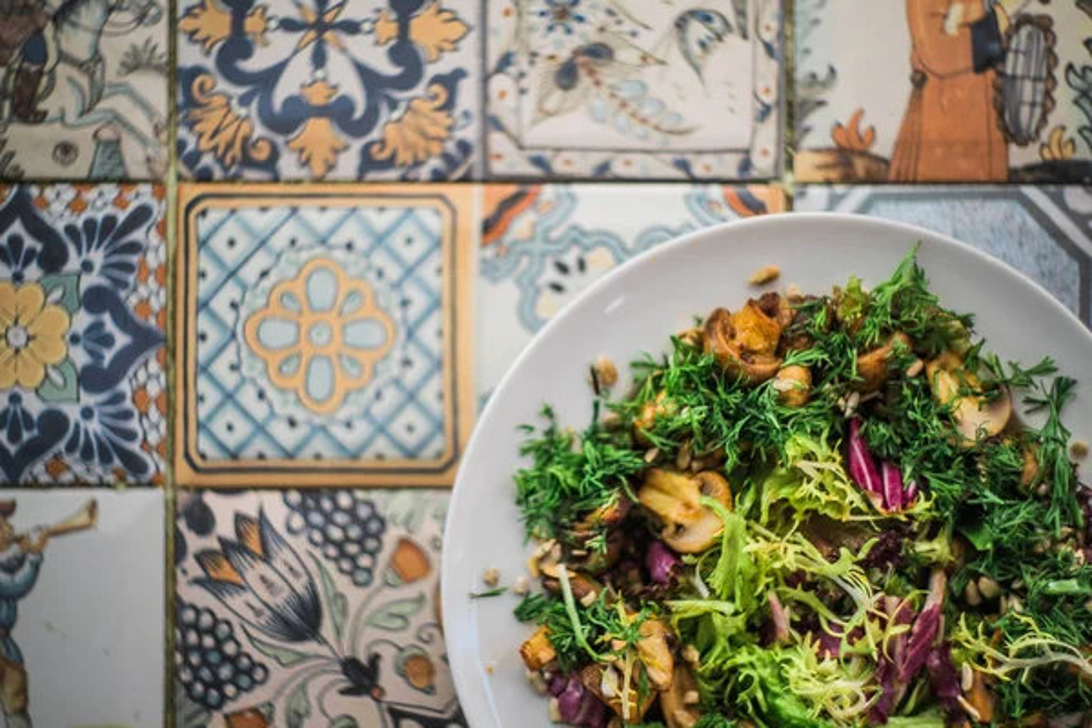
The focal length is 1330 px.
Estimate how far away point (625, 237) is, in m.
0.492
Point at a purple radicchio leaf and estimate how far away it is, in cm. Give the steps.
Position in the image: (925, 628)
Edges: (907, 681), (943, 572)
Size in pixels = sqrt((943 - 907)^2 + (681 - 572)^2) = 115 px
True size ≈ 3.8 cm
Distance = focal length * true size / size in pixels = 1330 * 3.8 / 115 = 43.9 cm
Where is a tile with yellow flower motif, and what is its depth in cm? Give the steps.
Position in the image: (324, 335)
Edges: (237, 485), (404, 186)
Size in pixels = sqrt((404 - 237)^2 + (485 - 186)^2) = 342 px
True size ≈ 12.7 cm
Distance = focal length * true size / size in pixels = 1330 * 12.7 / 342 = 49.4 cm
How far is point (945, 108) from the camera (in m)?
0.498
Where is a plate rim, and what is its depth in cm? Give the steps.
Position in the image: (616, 277)
Edges: (441, 556), (905, 222)
Size in pixels = sqrt((905 - 441)^2 + (556 - 222)^2) = 572 px
True size ≈ 19.2 cm
Distance = focal length * true size / size in pixels = 1330 * 19.2 / 572 = 44.6 cm
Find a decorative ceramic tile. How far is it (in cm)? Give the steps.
Position in the image: (579, 246)
Edges: (477, 297), (776, 188)
Size in pixels = sqrt((776 - 477)^2 + (297 - 188)^2) = 318 px
True size ≈ 11.7 cm
Distance = focal length * true size / size in pixels = 1330 * 11.7 / 318 = 48.9 cm
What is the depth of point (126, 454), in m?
0.498
